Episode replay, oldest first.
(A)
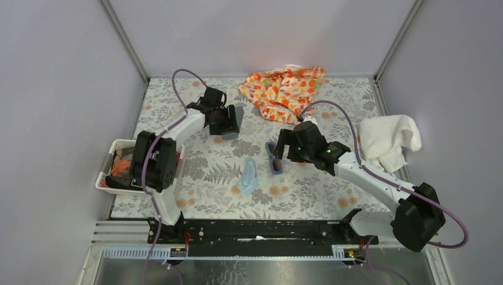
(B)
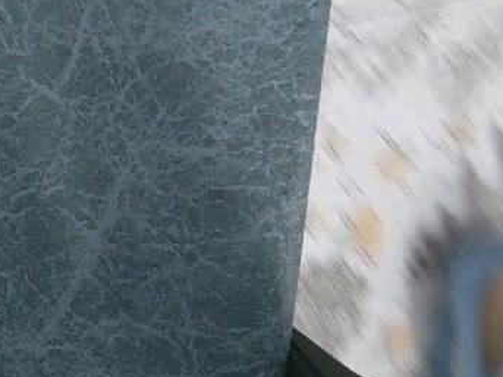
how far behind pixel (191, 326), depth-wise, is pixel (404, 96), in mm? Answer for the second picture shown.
~132 millimetres
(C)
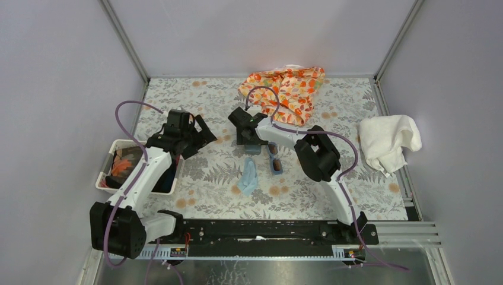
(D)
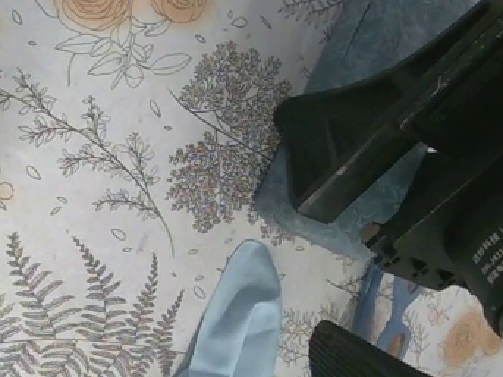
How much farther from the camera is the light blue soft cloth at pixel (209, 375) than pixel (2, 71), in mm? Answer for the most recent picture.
~87 millimetres
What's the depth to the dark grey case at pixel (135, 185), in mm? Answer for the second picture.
~107 millimetres
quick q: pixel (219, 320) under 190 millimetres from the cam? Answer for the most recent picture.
no
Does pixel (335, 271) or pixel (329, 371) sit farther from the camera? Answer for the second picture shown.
pixel (335, 271)
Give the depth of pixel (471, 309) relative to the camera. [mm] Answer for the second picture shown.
~256 millimetres
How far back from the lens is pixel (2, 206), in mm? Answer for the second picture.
~104 millimetres
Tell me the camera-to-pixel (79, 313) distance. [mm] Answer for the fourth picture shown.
~282 millimetres
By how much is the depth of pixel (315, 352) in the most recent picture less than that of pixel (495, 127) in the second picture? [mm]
120 millimetres
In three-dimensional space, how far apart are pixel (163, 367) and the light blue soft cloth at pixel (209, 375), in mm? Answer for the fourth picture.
~25 millimetres
